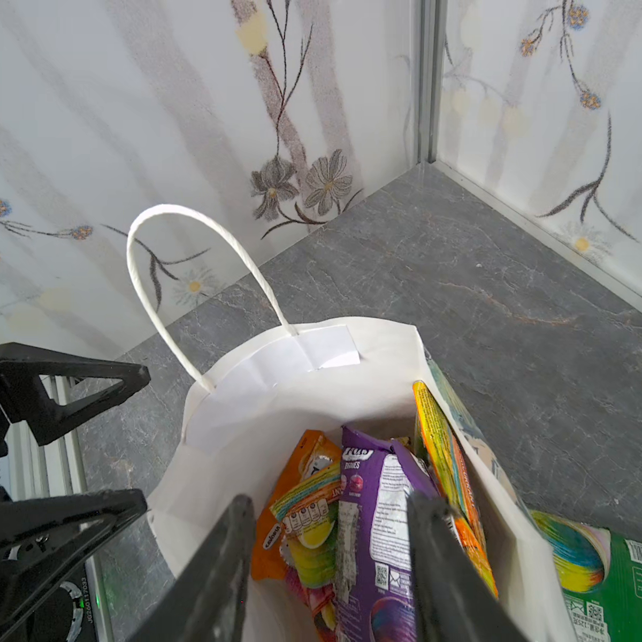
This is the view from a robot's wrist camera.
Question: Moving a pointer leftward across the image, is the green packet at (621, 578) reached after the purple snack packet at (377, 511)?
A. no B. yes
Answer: A. no

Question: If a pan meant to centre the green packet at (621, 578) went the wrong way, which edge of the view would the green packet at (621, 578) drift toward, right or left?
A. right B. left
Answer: A. right

